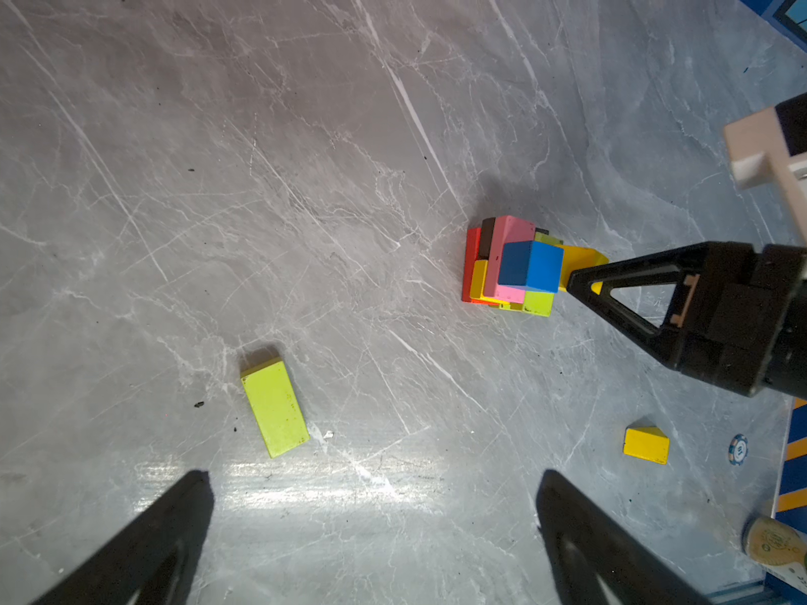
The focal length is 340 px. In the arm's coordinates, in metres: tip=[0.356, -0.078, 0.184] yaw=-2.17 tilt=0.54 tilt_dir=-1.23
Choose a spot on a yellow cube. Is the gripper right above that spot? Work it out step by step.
Yellow cube: pixel (646, 442)
Going straight down, the gripper lands at: (294, 359)
Offset right in the image ~ 0.382 m
Offset up in the image ~ -0.113 m
Image right, in the arm's axes = (cos(yaw), sin(yaw)) = (cos(-2.17), sin(-2.17)) = (-0.564, -0.826)
Image up, in the arm's axes = (-sin(yaw), cos(yaw)) = (0.826, -0.564)
Move = offset right * image right + offset up * image up = 0.382 * (-0.564, -0.826) + (-0.113) * (0.826, -0.564) = (-0.309, -0.252) m
Target = tip + move = (0.356, -0.078) + (-0.309, -0.252) = (0.047, -0.330) m
Distance to move = sqrt((-0.309)**2 + (-0.252)**2) = 0.399 m
Lined up (within 0.02 m)? 0.399 >= 0.02, so no
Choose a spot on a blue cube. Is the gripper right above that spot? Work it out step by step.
Blue cube: pixel (529, 259)
Going straight down, the gripper lands at: (294, 359)
Offset right in the image ~ 0.149 m
Offset up in the image ~ 0.069 m
Image right, in the arm's axes = (cos(yaw), sin(yaw)) = (cos(-2.17), sin(-2.17)) = (-0.564, -0.826)
Image up, in the arm's axes = (-sin(yaw), cos(yaw)) = (0.826, -0.564)
Move = offset right * image right + offset up * image up = 0.149 * (-0.564, -0.826) + 0.069 * (0.826, -0.564) = (-0.027, -0.162) m
Target = tip + move = (0.356, -0.078) + (-0.027, -0.162) = (0.329, -0.240) m
Distance to move = sqrt((-0.027)**2 + (-0.162)**2) = 0.164 m
Lined up (within 0.02 m)? 0.164 >= 0.02, so no
